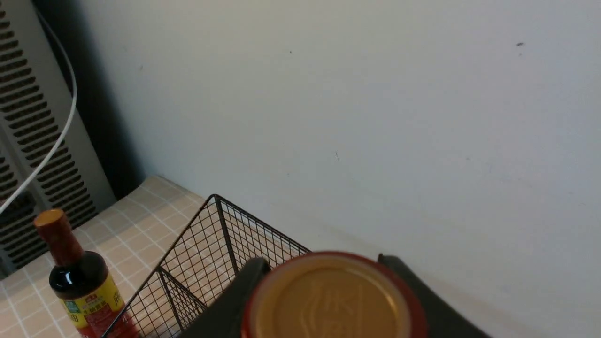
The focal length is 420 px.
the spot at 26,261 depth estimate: 36.1 in
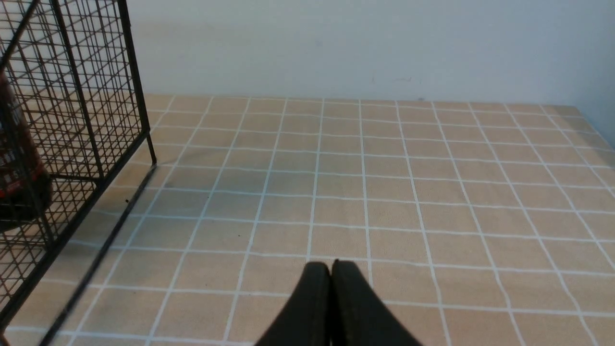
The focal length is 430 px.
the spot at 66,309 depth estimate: 12.1 in
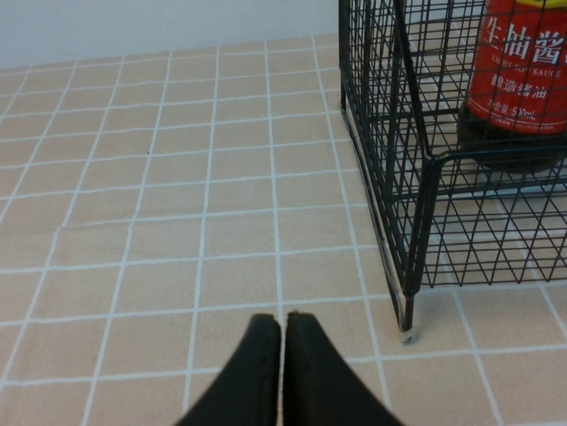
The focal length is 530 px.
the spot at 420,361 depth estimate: 10.5 in
